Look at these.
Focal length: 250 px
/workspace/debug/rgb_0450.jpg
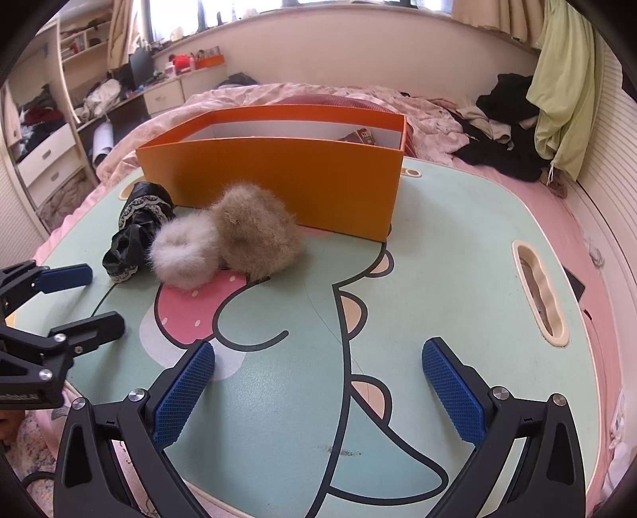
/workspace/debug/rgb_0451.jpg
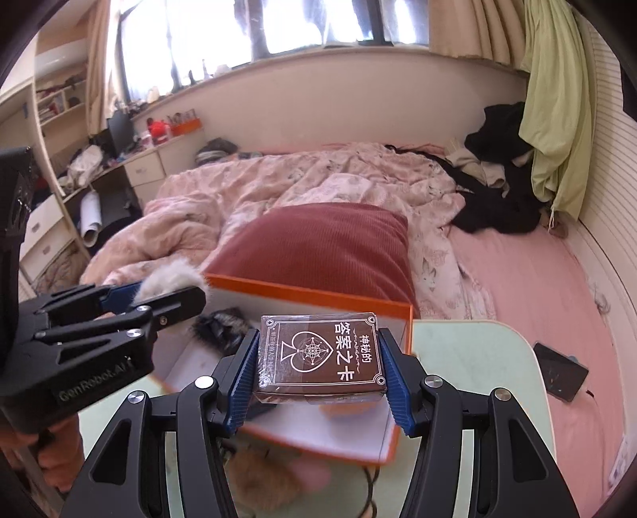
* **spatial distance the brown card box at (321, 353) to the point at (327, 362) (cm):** 0.5
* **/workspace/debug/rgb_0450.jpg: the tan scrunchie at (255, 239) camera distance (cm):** 13.0
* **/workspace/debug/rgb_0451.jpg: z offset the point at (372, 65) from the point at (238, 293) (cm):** 59.2
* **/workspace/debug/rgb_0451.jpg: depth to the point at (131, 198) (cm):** 126.2
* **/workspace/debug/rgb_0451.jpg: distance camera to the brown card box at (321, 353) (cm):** 9.9
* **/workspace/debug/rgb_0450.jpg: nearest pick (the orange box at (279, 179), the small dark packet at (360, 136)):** orange box
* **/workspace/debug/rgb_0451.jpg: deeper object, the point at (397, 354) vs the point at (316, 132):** point at (316, 132)
